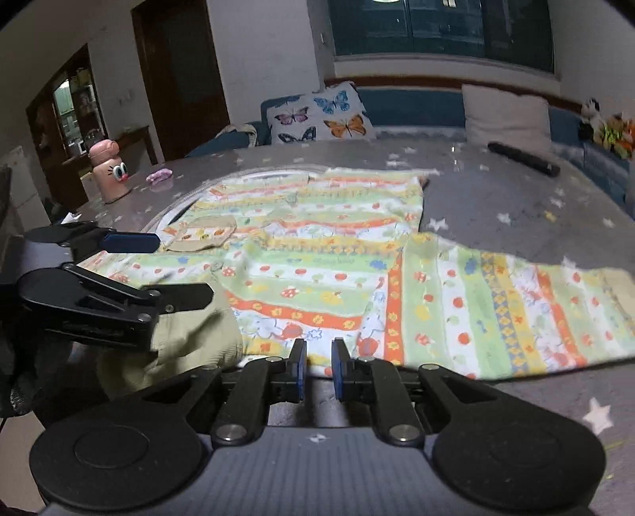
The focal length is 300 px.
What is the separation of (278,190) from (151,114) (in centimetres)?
272.4

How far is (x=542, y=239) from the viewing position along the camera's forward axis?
0.239 meters

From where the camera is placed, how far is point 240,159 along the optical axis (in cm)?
59.1

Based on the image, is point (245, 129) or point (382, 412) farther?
point (245, 129)

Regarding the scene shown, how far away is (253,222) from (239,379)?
276 mm

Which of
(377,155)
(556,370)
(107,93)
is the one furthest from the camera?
(107,93)

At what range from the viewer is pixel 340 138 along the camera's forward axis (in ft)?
5.026

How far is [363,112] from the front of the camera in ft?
5.099

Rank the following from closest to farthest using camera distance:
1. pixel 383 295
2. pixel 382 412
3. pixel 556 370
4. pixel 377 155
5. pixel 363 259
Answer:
1. pixel 382 412
2. pixel 556 370
3. pixel 383 295
4. pixel 363 259
5. pixel 377 155

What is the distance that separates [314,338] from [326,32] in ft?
8.650

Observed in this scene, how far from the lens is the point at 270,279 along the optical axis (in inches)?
9.29

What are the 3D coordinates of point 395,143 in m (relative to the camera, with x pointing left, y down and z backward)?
(-0.159, -0.269, -0.549)

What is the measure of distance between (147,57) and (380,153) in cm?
276.4

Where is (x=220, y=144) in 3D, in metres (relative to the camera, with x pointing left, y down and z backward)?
(0.568, -0.758, -1.533)

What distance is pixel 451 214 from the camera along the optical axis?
0.961 feet

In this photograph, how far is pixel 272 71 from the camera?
175.5 centimetres

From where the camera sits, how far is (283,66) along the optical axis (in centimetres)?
171.7

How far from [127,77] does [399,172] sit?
3089 mm

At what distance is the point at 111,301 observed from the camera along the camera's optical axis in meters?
0.127

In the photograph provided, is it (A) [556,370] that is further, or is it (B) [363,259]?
(B) [363,259]

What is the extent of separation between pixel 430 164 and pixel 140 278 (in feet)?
1.449

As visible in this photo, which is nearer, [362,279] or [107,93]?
[362,279]

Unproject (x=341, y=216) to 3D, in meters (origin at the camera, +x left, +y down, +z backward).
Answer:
(-0.025, -0.062, -0.312)
